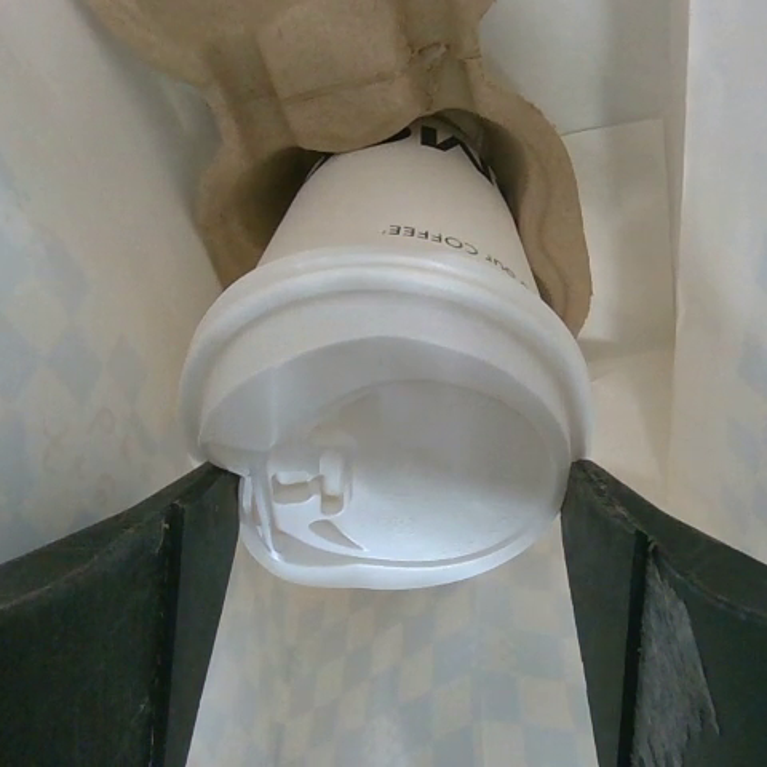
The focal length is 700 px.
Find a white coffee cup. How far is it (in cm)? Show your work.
Position in the image: (385, 382)
Edges: (211, 461), (538, 298)
Apparent size = √((538 - 211)² + (461 - 298)²) = 365 px
Physical size ≈ 7.1 cm
Depth = focal length × physical size / apparent size = 700 × 7.1 / 365 = 13.6 cm
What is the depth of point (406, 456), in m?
0.138
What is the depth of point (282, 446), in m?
0.134
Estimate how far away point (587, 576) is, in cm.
12.3
